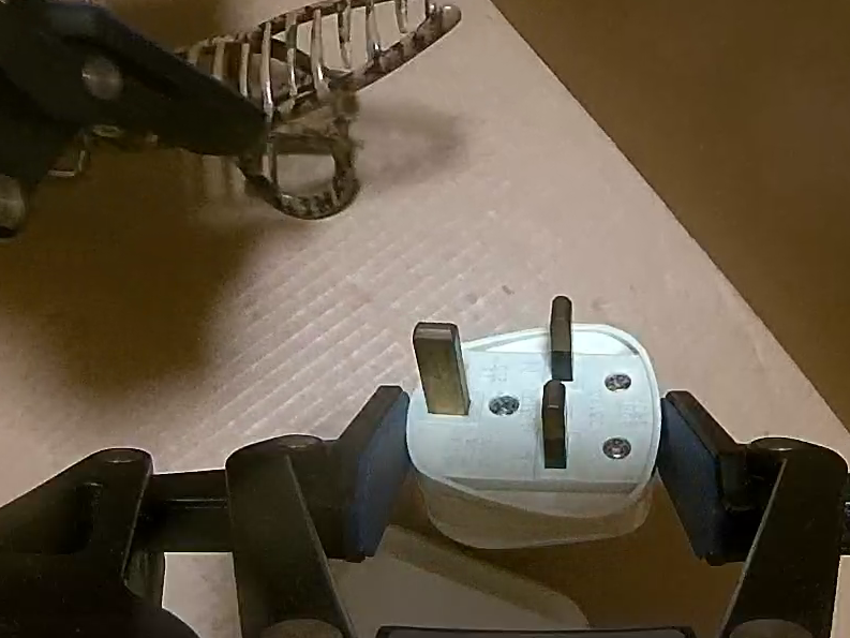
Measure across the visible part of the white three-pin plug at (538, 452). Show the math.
Actual span: about 3.7 cm
Edges: (523, 332), (550, 545)
Span in the image = sqrt((550 - 523)^2 + (545 - 332)^2) = 215 px
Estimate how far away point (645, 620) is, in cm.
17.9
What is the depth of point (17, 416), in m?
0.172
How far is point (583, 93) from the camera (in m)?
0.206
